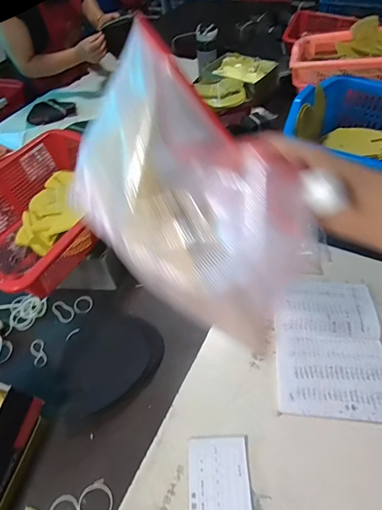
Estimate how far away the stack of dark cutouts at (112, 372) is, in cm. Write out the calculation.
Edges: (62, 410), (162, 336)
Actual span ≈ 24.9 cm
Apparent span = √((162 - 62)² + (410 - 336)²) = 124 px
Focal length ≈ 340 px
Distance from the camera = focal length · actual span / apparent span = 340 · 24.9 / 124 = 68.3 cm
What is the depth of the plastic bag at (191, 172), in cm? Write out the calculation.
Edges: (137, 15), (260, 352)
Actual span ≈ 38.1 cm
Apparent span = √((260 - 137)² + (352 - 15)²) = 359 px
Distance from the camera = focal length · actual span / apparent span = 340 · 38.1 / 359 = 36.1 cm
